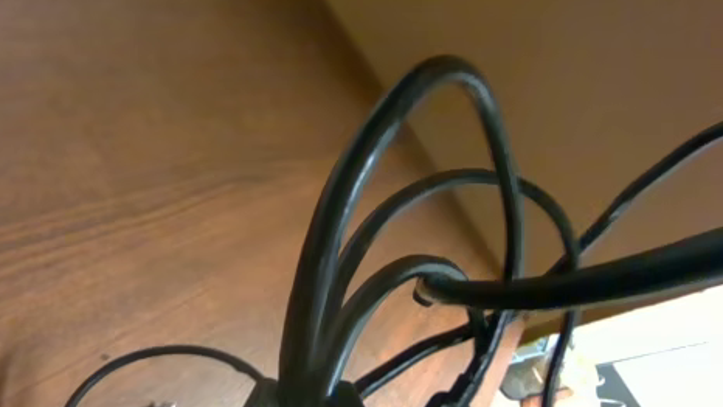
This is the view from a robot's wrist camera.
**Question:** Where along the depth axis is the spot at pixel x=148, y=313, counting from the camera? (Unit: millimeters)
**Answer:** 365 millimeters.

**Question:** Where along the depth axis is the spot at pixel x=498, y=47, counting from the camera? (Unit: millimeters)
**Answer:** Around 823 millimeters.

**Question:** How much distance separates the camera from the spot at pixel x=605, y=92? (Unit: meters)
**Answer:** Roughly 0.774 meters from the viewpoint.

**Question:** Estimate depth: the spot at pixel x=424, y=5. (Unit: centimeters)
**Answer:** About 85.4 centimeters.

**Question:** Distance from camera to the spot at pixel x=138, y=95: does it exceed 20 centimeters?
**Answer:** yes

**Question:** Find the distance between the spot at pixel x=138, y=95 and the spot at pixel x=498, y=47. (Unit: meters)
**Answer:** It's about 0.570 meters.

